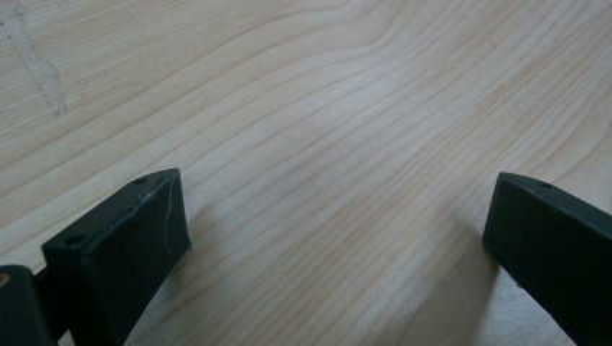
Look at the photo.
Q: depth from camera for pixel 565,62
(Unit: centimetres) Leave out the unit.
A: 13.0
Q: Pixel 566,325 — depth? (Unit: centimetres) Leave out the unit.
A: 6.6
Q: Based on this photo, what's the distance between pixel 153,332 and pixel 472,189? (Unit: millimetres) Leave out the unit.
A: 110
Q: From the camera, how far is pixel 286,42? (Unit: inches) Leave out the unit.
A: 5.3
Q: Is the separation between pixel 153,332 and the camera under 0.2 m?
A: Yes.
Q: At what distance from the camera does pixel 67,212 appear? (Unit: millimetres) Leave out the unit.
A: 103
